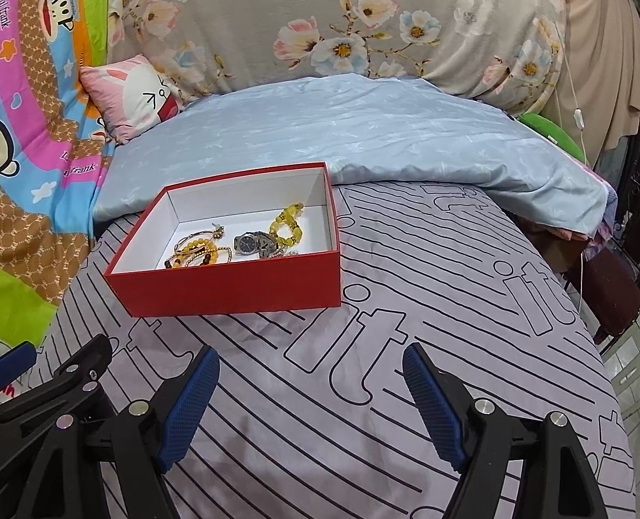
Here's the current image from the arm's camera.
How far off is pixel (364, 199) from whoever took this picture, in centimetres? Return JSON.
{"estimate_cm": 40}
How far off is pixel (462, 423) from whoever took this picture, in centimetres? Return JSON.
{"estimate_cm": 6}
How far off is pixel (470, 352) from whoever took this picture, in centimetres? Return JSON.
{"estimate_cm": 21}
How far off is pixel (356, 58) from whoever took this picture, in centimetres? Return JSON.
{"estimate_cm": 92}
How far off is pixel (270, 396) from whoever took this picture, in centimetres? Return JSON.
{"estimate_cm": 20}
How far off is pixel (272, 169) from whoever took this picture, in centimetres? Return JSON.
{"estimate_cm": 36}
